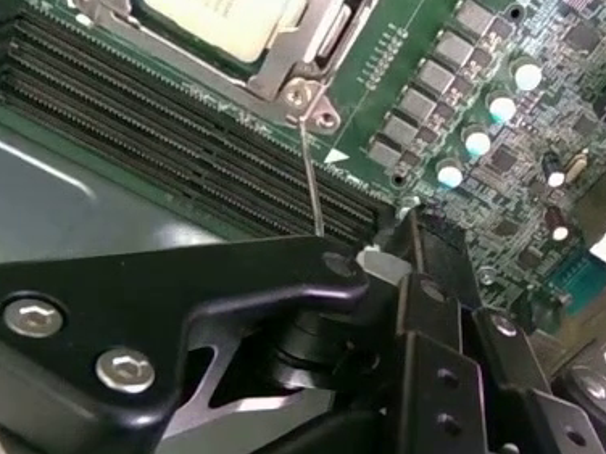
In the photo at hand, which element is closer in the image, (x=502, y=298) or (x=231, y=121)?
(x=231, y=121)

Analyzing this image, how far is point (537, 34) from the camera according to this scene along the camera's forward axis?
19.2 cm

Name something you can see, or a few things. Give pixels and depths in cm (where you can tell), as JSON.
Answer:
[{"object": "thin wire lever", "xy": [310, 166]}, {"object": "cpu cover", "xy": [337, 10], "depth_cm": 19.3}]

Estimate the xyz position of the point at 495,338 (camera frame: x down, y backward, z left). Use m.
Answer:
(0.021, -0.115, -0.036)

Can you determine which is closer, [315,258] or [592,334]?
[315,258]

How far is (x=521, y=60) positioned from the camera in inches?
7.64

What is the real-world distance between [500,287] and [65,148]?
0.168 meters

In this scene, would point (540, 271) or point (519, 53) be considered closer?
point (519, 53)

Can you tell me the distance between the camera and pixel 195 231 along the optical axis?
9.82 inches

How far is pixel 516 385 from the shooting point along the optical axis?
3.95 inches

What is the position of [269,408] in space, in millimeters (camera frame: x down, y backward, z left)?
(31, -108, 6)

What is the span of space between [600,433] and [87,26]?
189mm

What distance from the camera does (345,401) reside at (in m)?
0.108

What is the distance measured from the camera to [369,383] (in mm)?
103

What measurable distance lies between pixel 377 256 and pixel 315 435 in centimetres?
5.9

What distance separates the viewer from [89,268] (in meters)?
0.087

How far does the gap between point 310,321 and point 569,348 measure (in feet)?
0.496

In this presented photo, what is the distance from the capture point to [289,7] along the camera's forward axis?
0.194m
